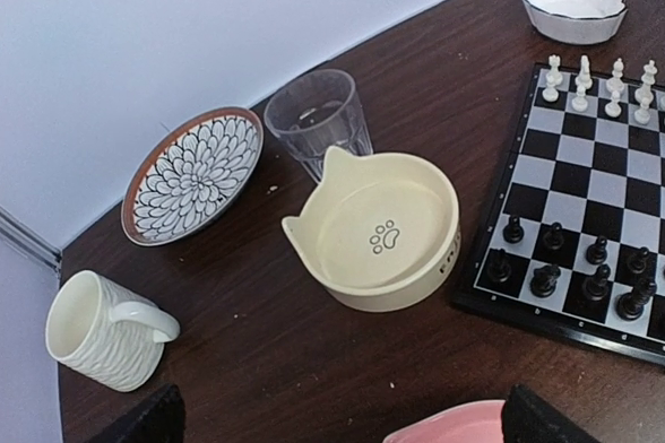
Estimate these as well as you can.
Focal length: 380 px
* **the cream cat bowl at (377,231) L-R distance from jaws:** right: 26 mm
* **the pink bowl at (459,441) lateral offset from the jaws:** right: 71 mm
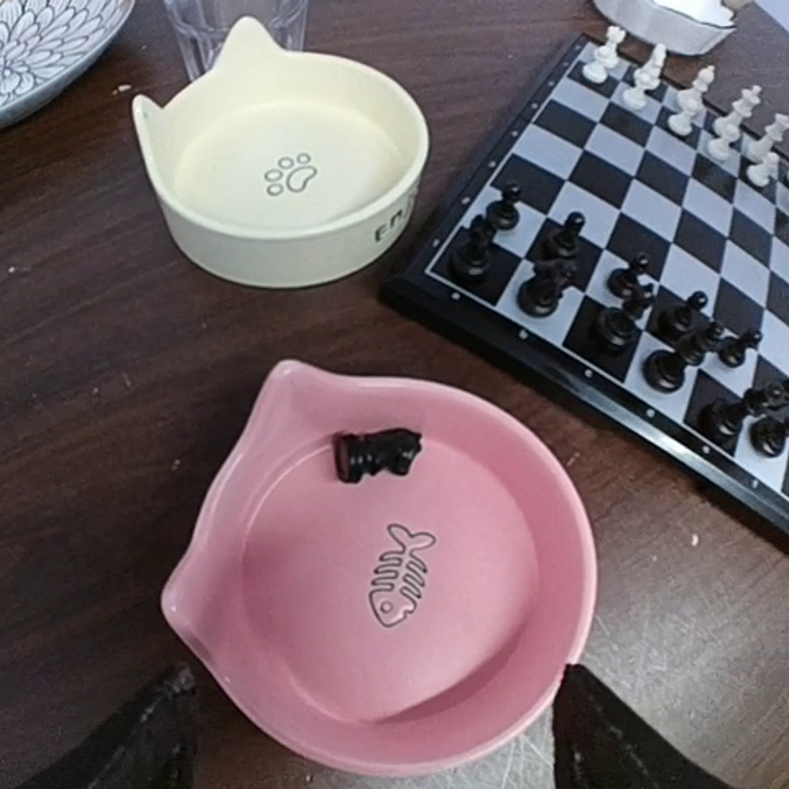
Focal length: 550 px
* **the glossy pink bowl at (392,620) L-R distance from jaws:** right: 5 mm
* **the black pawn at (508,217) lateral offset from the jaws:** right: 58 mm
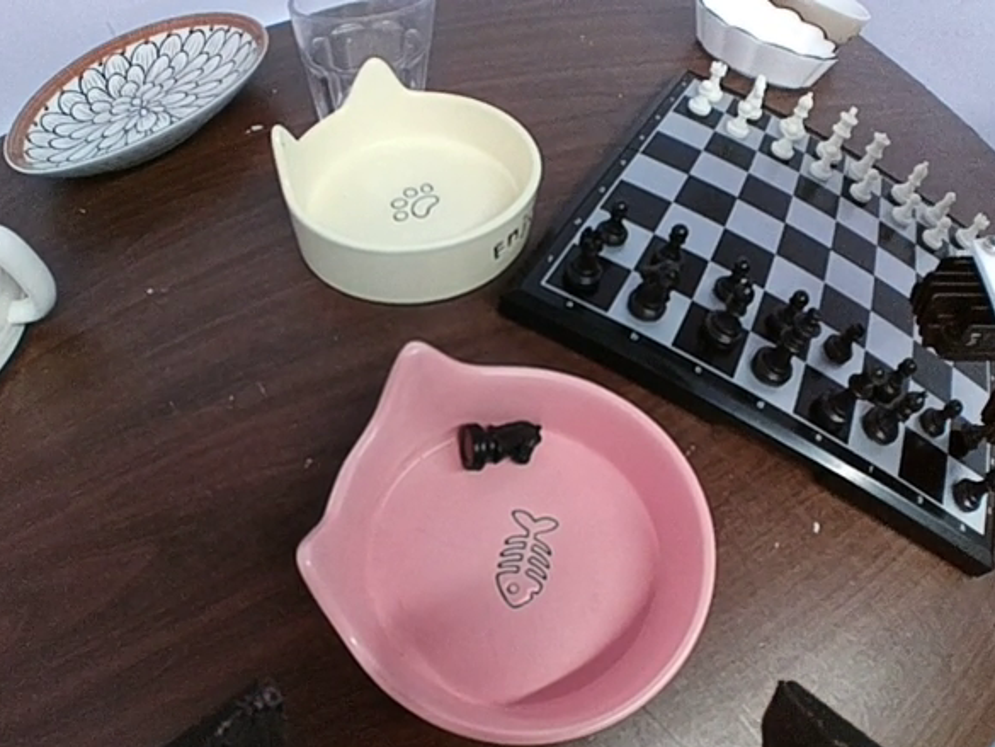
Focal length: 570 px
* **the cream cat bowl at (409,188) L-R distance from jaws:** left: 63 mm
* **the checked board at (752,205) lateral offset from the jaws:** right: 131 mm
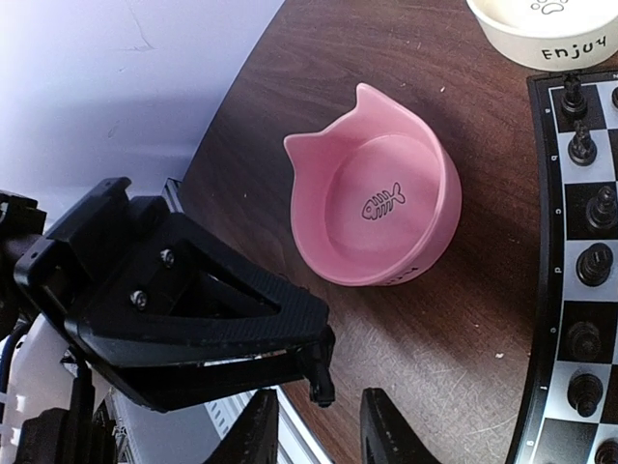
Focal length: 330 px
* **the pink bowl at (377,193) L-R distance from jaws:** right: 45 mm
